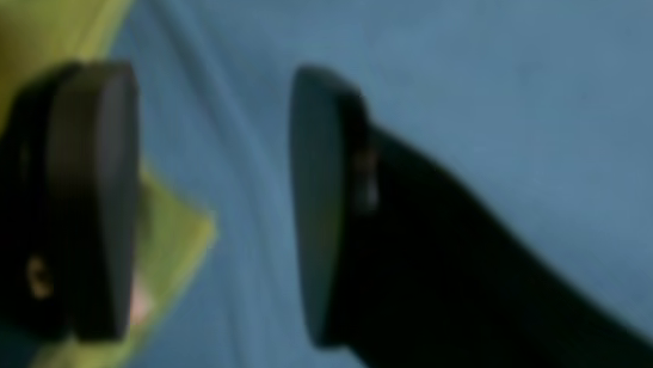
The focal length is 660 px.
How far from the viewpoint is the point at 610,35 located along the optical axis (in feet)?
0.681

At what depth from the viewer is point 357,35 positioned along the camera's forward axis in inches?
7.16

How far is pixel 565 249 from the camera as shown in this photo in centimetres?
20.7

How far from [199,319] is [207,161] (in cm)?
4.2

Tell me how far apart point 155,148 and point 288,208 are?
0.039m

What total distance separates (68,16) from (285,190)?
7.3 centimetres

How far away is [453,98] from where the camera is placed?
192 millimetres

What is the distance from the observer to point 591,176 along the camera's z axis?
20.8cm

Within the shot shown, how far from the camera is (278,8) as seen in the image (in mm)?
174

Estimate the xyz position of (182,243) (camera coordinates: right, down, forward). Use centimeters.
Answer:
(-3.8, 1.5, 16.9)

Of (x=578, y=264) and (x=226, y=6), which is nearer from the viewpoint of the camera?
(x=226, y=6)

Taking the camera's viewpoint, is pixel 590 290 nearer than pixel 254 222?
No

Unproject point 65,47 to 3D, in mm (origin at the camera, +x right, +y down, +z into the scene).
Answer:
(-65, -34, 153)

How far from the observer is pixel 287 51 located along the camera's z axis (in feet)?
0.576

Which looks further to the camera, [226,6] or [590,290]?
[590,290]

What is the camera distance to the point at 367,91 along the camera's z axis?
0.183 m

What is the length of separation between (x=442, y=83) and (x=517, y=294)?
12.8 cm

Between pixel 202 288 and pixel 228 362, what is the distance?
0.070 feet

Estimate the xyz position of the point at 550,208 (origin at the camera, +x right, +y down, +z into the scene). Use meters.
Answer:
(0.063, 0.007, 0.204)

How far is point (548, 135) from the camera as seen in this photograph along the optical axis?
20.3 centimetres
